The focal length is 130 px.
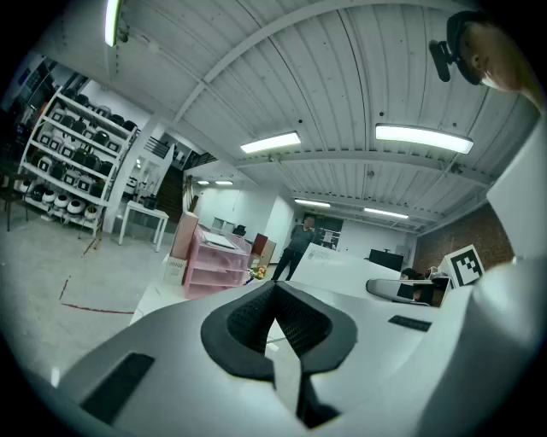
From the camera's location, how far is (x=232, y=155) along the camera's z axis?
11.281 feet

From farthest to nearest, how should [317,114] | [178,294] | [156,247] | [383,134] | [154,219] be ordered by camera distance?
[154,219] → [156,247] → [317,114] → [383,134] → [178,294]

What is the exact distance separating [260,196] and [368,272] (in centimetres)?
432.0

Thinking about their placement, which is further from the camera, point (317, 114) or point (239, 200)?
point (239, 200)

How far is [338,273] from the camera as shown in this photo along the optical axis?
0.707 feet

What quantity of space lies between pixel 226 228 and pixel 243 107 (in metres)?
3.668

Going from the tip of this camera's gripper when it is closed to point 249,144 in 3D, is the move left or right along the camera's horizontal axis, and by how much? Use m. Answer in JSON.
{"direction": "left", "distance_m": 0.429}

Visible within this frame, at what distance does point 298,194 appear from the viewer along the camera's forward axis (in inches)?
175.11

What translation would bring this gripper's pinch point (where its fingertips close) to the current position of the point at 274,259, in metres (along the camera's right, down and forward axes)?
(0.018, 1.475, 4.439)

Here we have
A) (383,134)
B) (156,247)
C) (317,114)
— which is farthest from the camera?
(156,247)

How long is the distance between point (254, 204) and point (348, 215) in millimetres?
3420

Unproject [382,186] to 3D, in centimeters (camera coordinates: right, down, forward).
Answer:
(249.0, -72.6, 241.1)

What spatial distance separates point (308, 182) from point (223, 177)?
3.422 metres

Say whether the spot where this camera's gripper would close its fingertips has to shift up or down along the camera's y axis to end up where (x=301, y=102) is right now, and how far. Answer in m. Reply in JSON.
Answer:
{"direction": "up", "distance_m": 1.625}

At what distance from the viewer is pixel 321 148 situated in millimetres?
2135

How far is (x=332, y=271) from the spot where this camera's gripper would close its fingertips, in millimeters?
160

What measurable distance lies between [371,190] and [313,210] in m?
2.314

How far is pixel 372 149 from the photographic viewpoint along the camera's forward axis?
1.675m

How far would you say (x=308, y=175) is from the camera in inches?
128.04

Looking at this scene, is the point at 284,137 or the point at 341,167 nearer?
the point at 284,137

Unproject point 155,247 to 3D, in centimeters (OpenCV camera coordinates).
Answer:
(-255.3, 64.7, 215.4)

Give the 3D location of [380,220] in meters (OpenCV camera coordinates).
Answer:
(3.789, 0.096, 3.823)

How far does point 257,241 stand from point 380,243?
168.35 inches

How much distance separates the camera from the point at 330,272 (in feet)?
0.735

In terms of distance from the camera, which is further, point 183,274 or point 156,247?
point 156,247

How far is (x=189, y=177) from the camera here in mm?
5287

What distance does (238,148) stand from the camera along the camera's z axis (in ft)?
9.744
